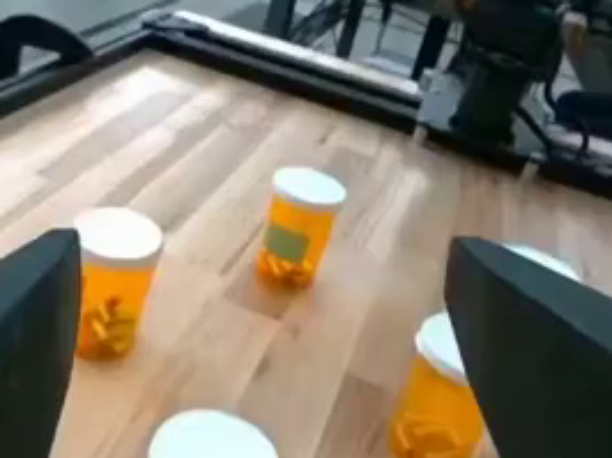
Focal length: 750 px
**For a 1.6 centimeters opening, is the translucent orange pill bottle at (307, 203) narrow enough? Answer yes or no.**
No.

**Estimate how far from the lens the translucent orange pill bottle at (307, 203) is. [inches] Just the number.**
17.1

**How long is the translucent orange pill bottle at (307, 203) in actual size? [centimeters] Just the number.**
7.3

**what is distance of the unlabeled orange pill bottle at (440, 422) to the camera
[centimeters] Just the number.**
33.6

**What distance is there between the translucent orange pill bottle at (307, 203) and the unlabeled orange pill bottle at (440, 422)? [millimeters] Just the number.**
143

